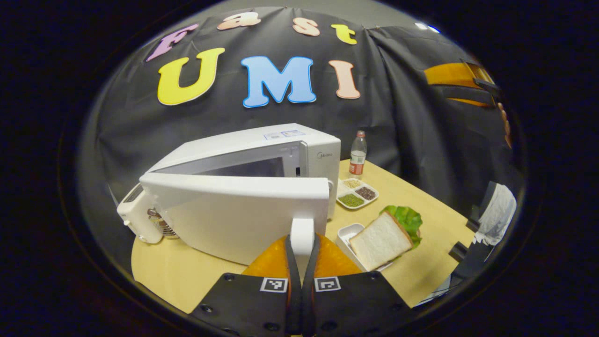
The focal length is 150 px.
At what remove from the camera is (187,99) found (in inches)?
17.10

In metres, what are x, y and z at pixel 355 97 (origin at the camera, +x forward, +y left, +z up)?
(0.760, -0.343, 0.508)

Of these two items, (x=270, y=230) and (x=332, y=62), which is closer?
(x=270, y=230)

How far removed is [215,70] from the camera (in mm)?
442

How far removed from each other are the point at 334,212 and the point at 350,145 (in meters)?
0.55

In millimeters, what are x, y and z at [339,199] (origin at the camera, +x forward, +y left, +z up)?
(512, -145, -115)

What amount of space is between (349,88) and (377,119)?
290 mm

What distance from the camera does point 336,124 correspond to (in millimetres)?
793

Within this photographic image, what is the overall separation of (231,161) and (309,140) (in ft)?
0.54

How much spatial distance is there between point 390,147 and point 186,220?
1125mm

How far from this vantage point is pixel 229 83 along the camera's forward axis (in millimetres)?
508

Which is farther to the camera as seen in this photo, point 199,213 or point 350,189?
point 350,189

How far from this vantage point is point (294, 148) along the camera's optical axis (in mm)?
310

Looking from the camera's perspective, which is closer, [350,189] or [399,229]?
[399,229]

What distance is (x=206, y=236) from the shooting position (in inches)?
7.70

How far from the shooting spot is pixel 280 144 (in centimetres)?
29.4

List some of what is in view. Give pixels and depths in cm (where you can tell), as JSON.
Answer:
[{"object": "white toaster", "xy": [140, 213]}, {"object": "small bottle", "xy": [358, 158], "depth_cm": 59.1}, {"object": "sandwich", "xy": [381, 238], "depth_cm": 23.8}, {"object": "white microwave", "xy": [262, 149], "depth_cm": 28.3}]

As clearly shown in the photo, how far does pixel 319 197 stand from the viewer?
0.13 meters
